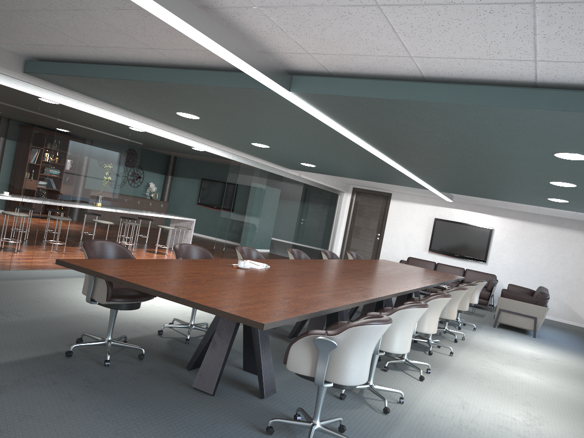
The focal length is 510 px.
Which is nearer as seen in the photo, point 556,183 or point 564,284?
point 556,183

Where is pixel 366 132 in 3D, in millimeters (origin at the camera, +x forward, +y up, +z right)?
(4449, 765, 660)

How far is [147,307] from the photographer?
16.7 ft

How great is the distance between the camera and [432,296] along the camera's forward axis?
4.67 m

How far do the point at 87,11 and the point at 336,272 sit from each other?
316 centimetres

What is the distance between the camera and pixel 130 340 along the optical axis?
12.9 ft

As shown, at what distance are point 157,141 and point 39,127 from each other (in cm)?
414

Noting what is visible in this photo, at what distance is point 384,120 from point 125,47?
2.01 m

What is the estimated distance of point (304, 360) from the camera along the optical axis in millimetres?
2607

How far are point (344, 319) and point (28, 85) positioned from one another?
381cm

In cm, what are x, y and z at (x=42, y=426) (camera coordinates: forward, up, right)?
(239, -98, -118)

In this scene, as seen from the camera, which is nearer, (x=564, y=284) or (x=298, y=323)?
(x=298, y=323)

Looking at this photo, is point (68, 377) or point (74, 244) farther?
point (74, 244)

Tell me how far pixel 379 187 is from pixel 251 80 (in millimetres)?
8722

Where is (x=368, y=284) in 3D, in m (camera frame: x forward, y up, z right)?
(4.51, -0.59, 0.68)

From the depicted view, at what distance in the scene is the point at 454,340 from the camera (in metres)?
6.32

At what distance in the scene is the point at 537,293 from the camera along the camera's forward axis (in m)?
8.06

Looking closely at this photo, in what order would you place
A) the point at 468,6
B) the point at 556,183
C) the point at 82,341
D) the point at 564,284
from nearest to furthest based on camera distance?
the point at 468,6 < the point at 82,341 < the point at 556,183 < the point at 564,284

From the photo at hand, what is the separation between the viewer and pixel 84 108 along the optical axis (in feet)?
18.3

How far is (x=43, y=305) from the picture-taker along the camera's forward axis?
175 inches

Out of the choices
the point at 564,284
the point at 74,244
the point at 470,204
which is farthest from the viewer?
the point at 470,204

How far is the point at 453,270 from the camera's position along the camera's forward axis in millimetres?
11006

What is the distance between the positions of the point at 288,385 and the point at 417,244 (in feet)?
29.9
